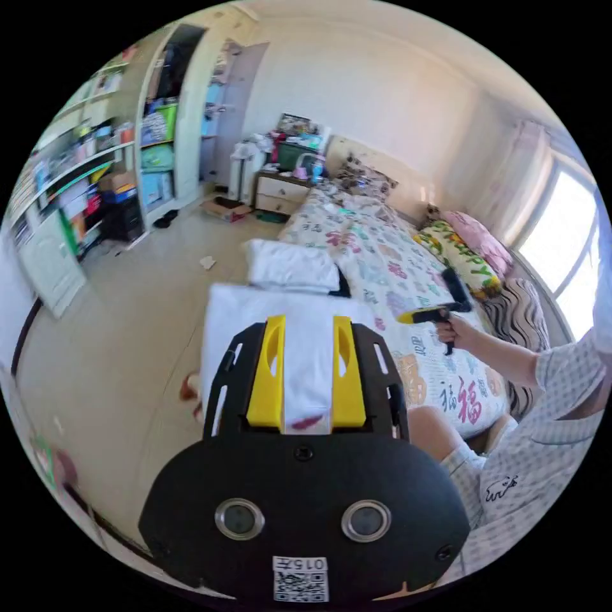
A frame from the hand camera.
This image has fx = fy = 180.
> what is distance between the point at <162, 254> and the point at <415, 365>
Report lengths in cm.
192.8
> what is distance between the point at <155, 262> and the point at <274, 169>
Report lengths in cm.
155.2
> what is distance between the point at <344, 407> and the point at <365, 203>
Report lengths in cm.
201.9
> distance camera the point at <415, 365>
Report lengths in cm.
59.0
